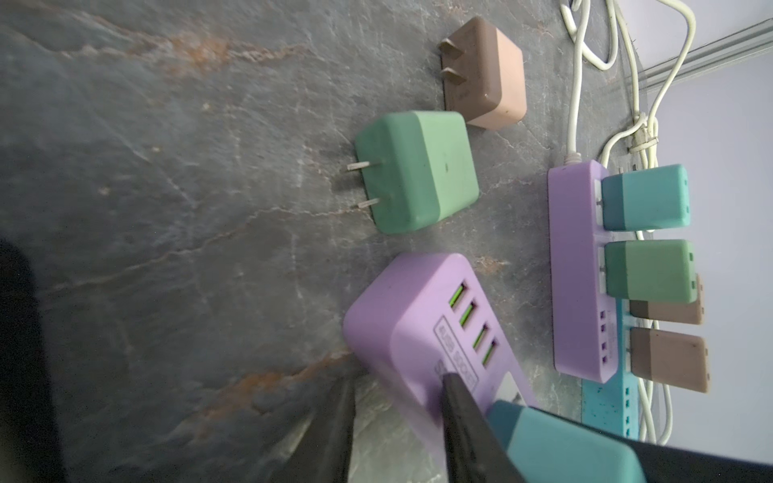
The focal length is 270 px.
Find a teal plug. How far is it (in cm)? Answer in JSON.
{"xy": [645, 197], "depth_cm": 19.8}
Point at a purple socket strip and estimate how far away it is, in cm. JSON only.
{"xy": [583, 306], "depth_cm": 20.6}
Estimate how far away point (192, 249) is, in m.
0.080
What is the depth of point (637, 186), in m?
0.203
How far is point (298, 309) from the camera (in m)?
0.098
